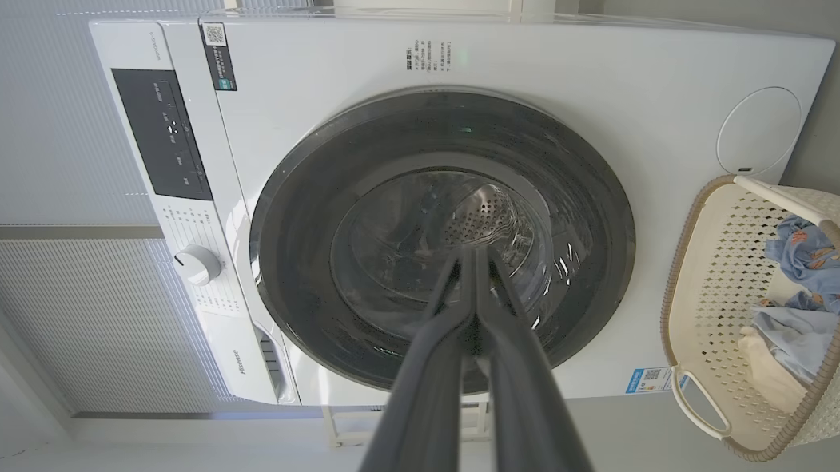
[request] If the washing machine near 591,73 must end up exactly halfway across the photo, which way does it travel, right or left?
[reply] left
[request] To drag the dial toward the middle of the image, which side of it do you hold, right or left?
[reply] right
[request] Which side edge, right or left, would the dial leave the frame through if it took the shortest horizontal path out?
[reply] left
